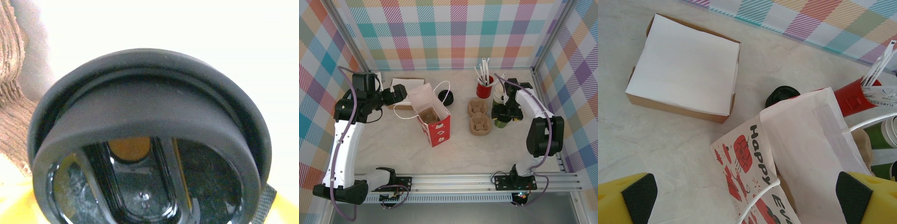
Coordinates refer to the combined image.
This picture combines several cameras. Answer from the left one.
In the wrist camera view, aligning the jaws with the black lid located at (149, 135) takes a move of 0.001 meters left and 0.045 meters up.
